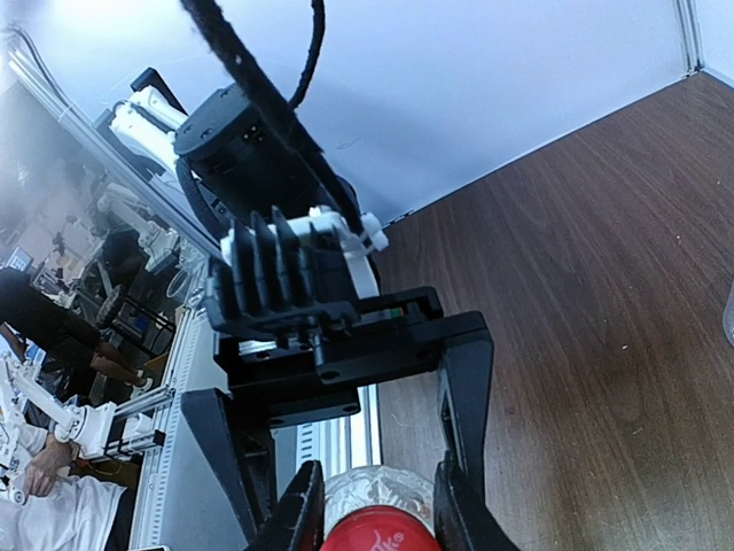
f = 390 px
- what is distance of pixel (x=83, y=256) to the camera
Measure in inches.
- 110.4 inches
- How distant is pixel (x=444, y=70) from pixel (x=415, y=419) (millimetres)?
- 488 millimetres
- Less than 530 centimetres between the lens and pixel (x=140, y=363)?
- yes
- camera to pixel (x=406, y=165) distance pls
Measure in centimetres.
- 64.0 centimetres
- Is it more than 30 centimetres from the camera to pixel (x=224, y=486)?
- no
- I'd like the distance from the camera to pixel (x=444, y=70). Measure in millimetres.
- 529 millimetres
